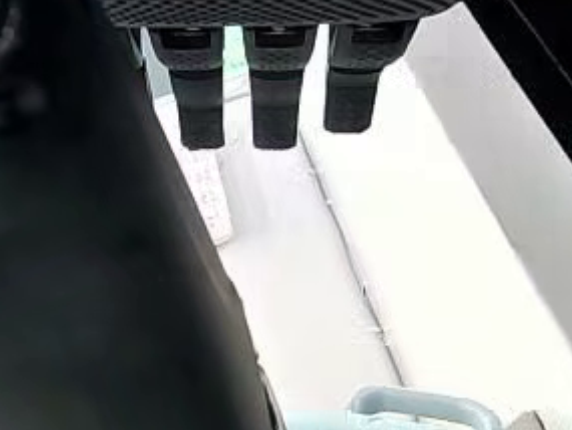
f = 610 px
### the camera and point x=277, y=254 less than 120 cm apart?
yes

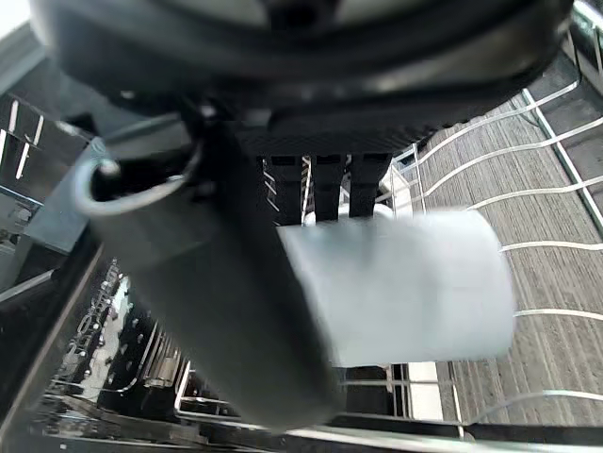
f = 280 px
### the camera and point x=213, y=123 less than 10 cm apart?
yes

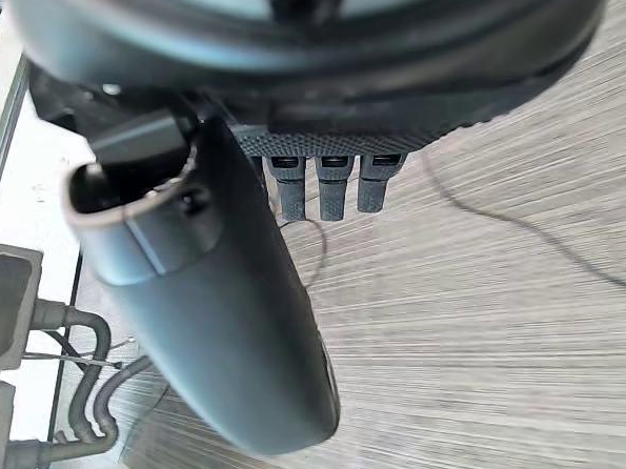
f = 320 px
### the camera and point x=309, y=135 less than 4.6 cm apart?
no

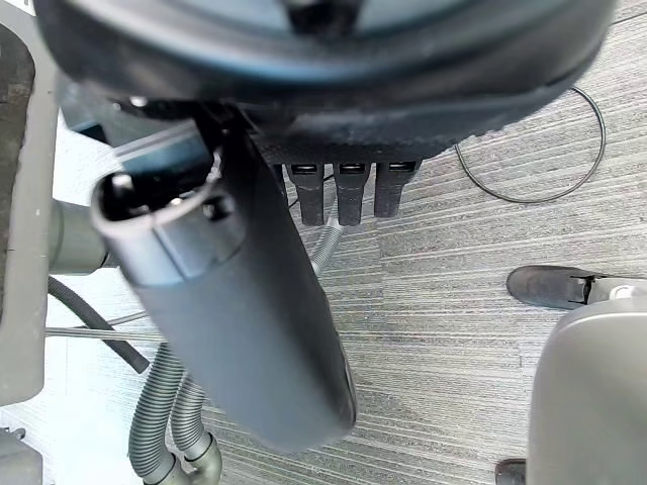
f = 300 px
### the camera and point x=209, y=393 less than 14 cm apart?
yes

